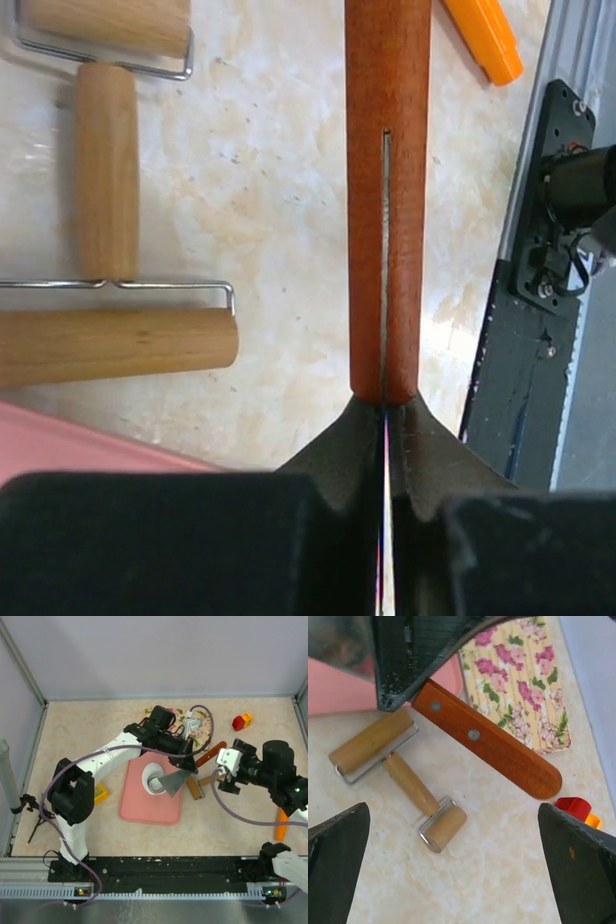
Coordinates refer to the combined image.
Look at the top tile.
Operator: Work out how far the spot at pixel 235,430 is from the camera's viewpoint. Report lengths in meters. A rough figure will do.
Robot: 0.31
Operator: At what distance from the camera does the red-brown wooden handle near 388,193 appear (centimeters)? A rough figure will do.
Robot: 10
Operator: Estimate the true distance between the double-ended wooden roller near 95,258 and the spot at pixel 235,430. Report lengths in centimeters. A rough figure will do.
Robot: 11
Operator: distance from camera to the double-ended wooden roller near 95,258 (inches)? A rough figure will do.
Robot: 10
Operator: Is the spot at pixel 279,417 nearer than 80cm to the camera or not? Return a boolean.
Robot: true
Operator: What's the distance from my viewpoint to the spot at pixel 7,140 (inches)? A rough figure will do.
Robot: 10
